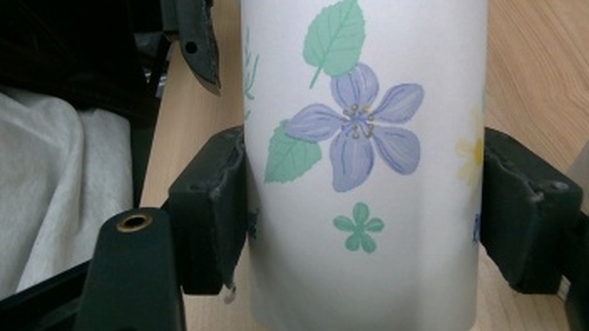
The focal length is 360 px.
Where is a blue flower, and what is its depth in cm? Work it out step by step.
Position in the image: (358, 131)
Edge pixels: (331, 84), (407, 173)
Size in the image = √((407 - 331)² + (173 - 84)²) = 117 px
Physical size ≈ 2.2 cm
Distance from the camera = focal length · physical size / size in the image = 360 · 2.2 / 117 = 6.8 cm
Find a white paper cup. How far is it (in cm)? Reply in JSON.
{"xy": [363, 2], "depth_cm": 6.6}
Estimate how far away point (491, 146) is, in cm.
8.5
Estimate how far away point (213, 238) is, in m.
0.067
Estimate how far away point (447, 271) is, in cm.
7.3
